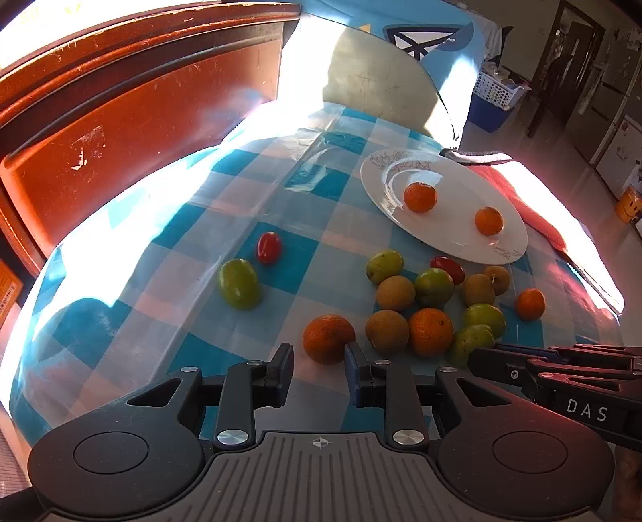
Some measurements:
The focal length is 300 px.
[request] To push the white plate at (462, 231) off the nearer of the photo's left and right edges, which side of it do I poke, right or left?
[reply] Left.
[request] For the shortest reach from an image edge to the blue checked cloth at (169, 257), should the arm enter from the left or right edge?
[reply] Left.
